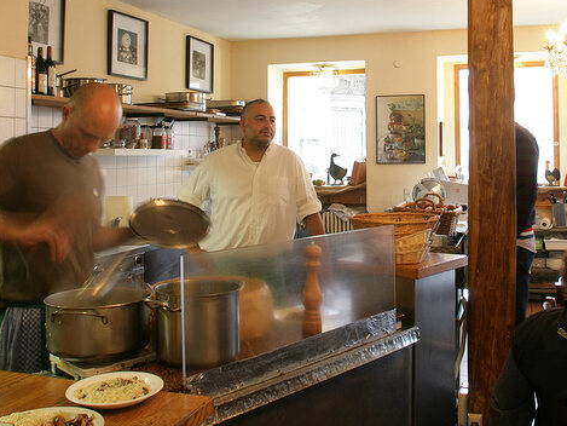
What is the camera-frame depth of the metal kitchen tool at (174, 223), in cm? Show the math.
Edges: (128, 221), (209, 226)
Real size across the view ≈ 26.2 cm
Apparent size = sqrt((209 - 128)^2 + (226 - 221)^2) = 81 px
Focal length ≈ 640 px
Distance from the camera = focal length * real size / apparent size = 640 * 26.2 / 81 = 207.0 cm
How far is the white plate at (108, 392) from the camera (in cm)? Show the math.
Edges: (65, 394), (163, 385)
Real size across the view ≈ 24.4 cm
Apparent size = sqrt((163 - 65)^2 + (394 - 385)^2) = 98 px
Distance from the camera = focal length * real size / apparent size = 640 * 24.4 / 98 = 159.3 cm
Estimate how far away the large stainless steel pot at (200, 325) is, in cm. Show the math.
Edges: (195, 277), (195, 369)
Real size across the view ≈ 25.2 cm
Apparent size = 369 - 277 = 92 px
Distance from the camera = focal length * real size / apparent size = 640 * 25.2 / 92 = 175.3 cm
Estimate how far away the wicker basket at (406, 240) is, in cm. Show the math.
Edges: (349, 220), (438, 220)
Real size across the view ≈ 37.5 cm
Apparent size = 438 - 349 = 89 px
Distance from the camera = focal length * real size / apparent size = 640 * 37.5 / 89 = 269.7 cm
